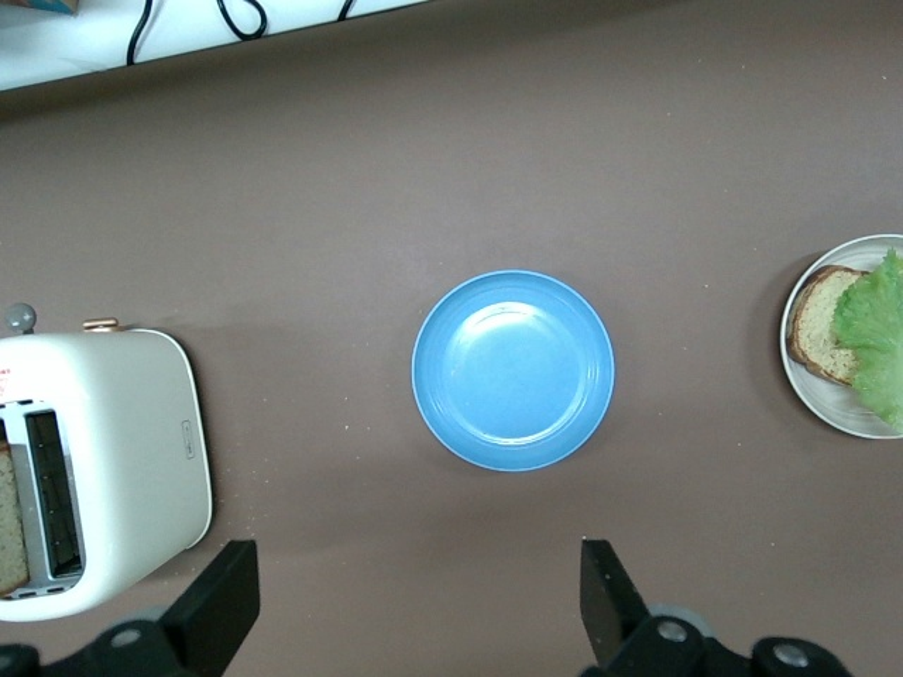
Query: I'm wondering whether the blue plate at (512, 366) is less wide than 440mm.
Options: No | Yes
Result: Yes
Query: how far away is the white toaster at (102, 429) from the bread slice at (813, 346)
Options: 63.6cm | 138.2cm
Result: 63.6cm
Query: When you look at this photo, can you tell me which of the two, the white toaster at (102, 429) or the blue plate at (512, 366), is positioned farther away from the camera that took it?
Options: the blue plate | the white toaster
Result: the blue plate
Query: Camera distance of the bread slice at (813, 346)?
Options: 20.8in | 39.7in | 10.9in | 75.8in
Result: 20.8in
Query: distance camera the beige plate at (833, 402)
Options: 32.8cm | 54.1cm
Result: 54.1cm
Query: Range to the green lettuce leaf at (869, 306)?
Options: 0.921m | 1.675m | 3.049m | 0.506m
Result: 0.506m
